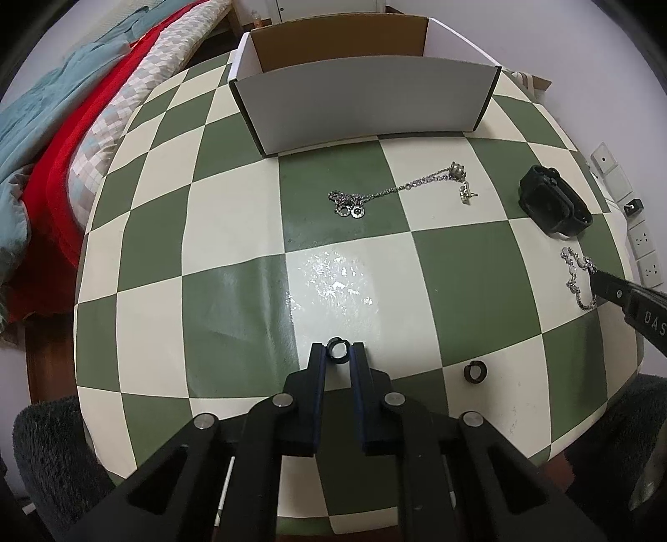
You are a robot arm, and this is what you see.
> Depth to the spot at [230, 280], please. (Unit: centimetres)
14.7
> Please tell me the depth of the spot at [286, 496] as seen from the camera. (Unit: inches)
4.3
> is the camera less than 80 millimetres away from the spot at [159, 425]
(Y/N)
N.
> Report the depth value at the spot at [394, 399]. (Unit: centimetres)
7.6
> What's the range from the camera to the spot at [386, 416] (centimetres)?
7.1
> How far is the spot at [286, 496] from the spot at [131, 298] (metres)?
0.175
